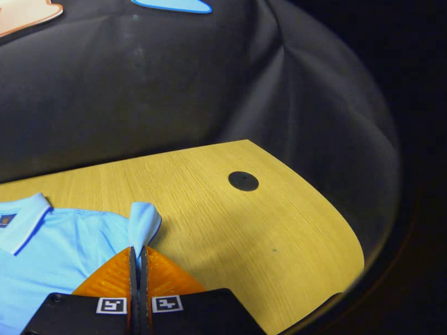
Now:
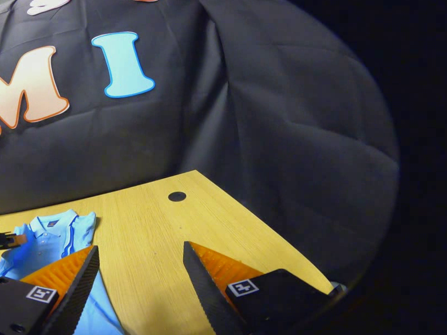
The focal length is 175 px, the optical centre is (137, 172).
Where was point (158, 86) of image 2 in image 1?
[216, 13]
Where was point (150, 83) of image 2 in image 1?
[205, 7]
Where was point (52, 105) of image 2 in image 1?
[34, 13]
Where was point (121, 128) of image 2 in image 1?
[151, 48]
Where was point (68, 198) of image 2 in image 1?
[40, 171]
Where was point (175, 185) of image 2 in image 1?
[232, 160]
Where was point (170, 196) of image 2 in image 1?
[231, 179]
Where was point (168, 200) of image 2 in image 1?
[230, 186]
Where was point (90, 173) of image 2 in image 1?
[81, 124]
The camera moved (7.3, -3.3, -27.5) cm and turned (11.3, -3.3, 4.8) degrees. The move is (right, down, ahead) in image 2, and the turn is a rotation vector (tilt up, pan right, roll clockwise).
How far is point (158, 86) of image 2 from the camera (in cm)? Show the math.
Same point in image 1: (216, 13)
Lens distortion: too large to triangulate
Depth ≈ 51.6 cm
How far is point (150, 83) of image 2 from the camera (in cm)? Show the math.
Same point in image 1: (205, 7)
Lens distortion: too large to triangulate
Depth ≈ 50.7 cm
